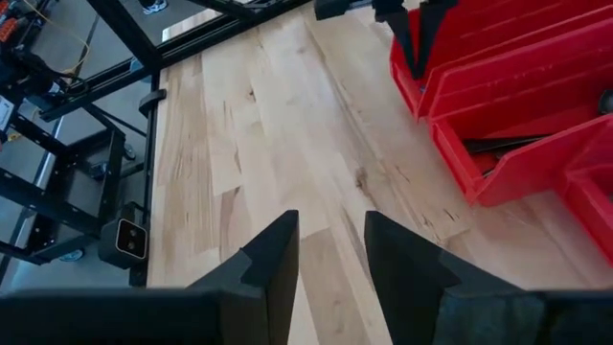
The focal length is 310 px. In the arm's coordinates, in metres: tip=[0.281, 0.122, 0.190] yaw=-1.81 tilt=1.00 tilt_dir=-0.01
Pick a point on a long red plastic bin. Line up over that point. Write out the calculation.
Long red plastic bin: at (486, 28)
Going straight down, the gripper lands at: (396, 318)
Error right in the picture ≈ 0.153 m
Error up in the picture ≈ 0.294 m
Picture right, in the arm's axes = (cos(yaw), sin(yaw)) = (cos(-1.81), sin(-1.81)) = (-0.237, -0.972)
Picture up, in the arm's axes = (-sin(yaw), cos(yaw)) = (0.972, -0.237)
Move = error right × picture right + error up × picture up = 0.153 × (-0.237, -0.972) + 0.294 × (0.972, -0.237) = (0.250, -0.218) m
New position = tip + move = (0.281, 0.122) + (0.250, -0.218) = (0.531, -0.096) m
Length of the move = √(0.250² + (-0.218)²) = 0.332 m
Lined up already (within 0.02 m)? 0.332 ≥ 0.02, so no
